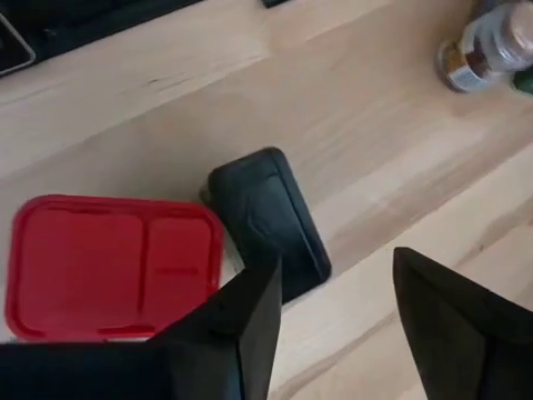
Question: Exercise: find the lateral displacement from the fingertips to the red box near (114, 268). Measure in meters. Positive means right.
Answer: -0.072

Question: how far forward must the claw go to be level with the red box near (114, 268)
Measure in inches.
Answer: 0.3

